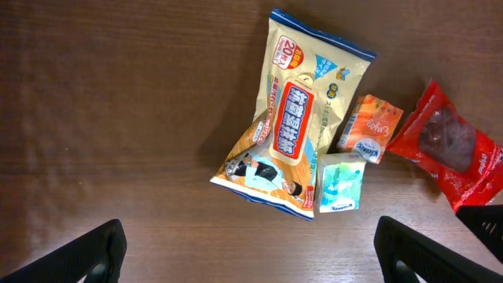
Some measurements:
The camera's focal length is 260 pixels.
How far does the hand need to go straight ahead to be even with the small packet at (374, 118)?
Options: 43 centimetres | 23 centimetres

23 centimetres

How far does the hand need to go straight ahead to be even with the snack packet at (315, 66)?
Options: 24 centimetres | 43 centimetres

24 centimetres

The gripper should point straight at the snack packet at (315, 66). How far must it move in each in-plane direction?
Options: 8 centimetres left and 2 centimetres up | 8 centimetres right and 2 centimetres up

8 centimetres right and 2 centimetres up

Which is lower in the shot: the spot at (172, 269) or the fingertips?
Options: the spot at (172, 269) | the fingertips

the spot at (172, 269)

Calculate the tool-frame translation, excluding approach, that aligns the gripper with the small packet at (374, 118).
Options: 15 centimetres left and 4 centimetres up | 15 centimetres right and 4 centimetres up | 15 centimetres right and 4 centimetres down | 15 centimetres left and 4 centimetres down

15 centimetres right and 4 centimetres down

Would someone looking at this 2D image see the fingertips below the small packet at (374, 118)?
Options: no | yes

yes

